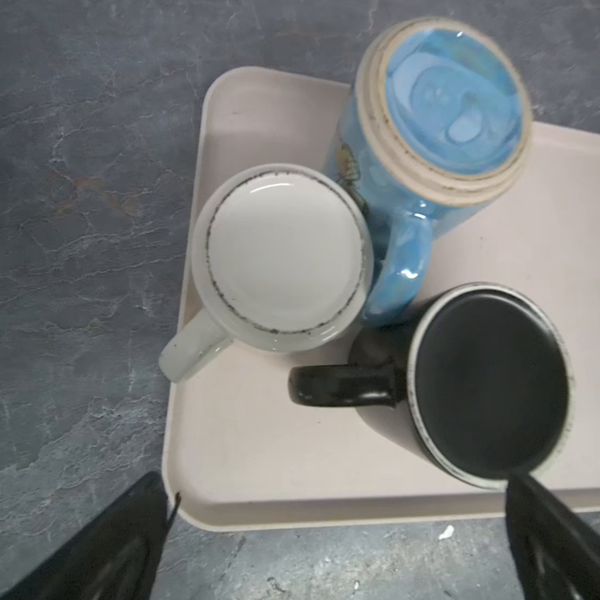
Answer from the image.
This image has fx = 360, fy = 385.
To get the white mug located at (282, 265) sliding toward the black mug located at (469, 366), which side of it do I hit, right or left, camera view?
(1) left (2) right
(1)
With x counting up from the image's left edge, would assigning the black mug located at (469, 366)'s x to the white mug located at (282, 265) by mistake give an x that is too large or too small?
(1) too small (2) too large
(2)
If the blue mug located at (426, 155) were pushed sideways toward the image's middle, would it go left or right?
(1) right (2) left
(2)
